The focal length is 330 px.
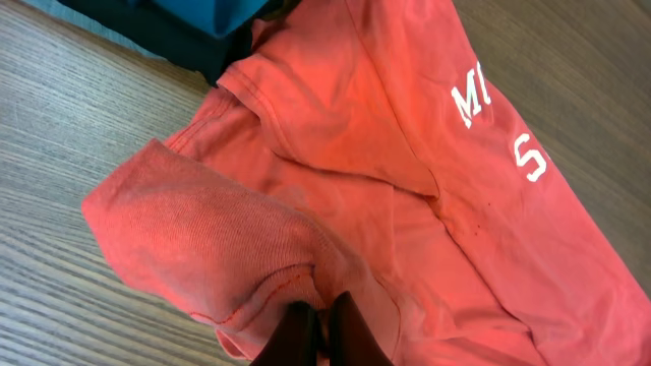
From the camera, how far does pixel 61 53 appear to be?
0.22 m

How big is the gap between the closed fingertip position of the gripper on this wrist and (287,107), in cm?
17.0

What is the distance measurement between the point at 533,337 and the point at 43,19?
0.47 m

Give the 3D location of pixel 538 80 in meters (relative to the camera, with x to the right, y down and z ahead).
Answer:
(0.235, -0.114, 0.362)

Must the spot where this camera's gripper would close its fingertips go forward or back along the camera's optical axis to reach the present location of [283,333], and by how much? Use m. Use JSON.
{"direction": "back", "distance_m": 0.030}

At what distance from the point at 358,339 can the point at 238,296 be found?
0.163 feet

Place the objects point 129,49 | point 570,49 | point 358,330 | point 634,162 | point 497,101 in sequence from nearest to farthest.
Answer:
1. point 358,330
2. point 129,49
3. point 497,101
4. point 570,49
5. point 634,162

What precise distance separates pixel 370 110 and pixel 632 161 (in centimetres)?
37.5

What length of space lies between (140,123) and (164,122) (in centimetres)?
1.5

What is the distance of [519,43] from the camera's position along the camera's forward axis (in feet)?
1.16

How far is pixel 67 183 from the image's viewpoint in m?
0.22

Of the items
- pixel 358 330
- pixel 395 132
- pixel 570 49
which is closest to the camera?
pixel 358 330

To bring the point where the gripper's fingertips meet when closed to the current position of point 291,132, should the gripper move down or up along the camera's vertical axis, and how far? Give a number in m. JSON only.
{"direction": "up", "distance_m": 0.071}

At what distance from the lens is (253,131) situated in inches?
9.55

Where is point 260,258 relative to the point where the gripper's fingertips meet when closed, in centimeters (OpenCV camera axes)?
(-1.9, -1.1, 0.5)

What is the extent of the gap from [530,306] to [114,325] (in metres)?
0.35

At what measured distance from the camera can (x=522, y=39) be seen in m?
0.36

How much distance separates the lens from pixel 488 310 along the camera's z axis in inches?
11.85

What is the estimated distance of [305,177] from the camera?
0.828ft

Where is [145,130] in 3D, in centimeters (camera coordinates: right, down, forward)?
(-12.9, -3.8, 23.4)

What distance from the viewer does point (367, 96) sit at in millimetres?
275

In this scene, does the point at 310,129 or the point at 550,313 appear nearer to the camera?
the point at 310,129

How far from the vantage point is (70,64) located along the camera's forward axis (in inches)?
8.68

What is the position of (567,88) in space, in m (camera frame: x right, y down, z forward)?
(0.278, -0.109, 0.376)

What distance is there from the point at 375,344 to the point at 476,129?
277 millimetres

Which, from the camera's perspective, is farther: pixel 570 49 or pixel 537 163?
pixel 570 49

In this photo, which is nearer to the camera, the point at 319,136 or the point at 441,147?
the point at 319,136
